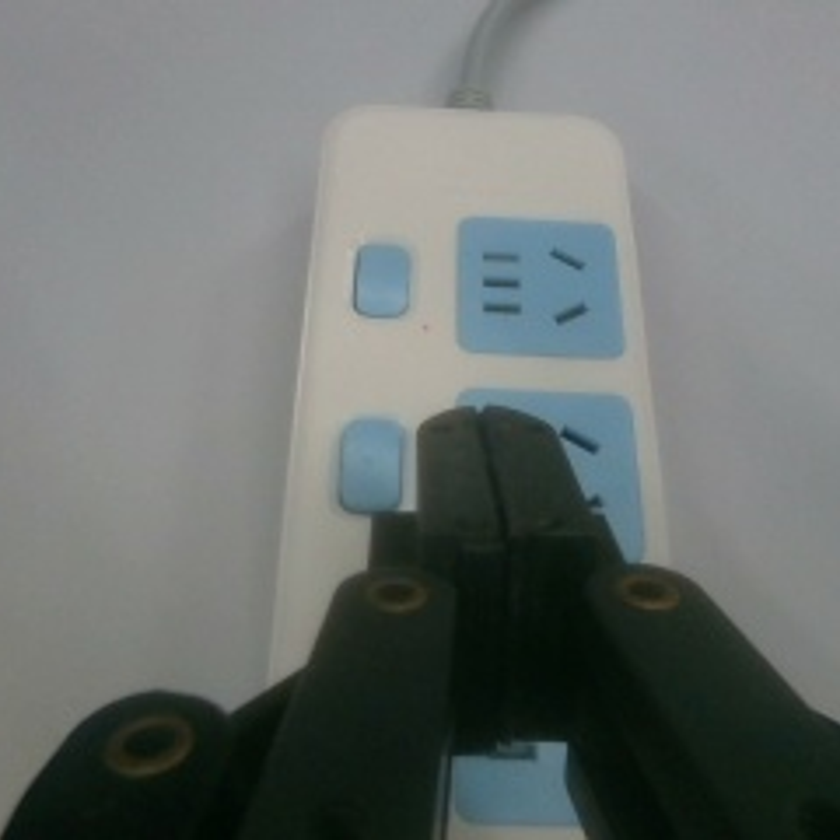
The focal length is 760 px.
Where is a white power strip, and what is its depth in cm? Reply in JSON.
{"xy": [470, 302], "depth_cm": 16.0}
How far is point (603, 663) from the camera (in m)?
0.07
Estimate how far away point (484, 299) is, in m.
0.16
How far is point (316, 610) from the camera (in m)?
0.13
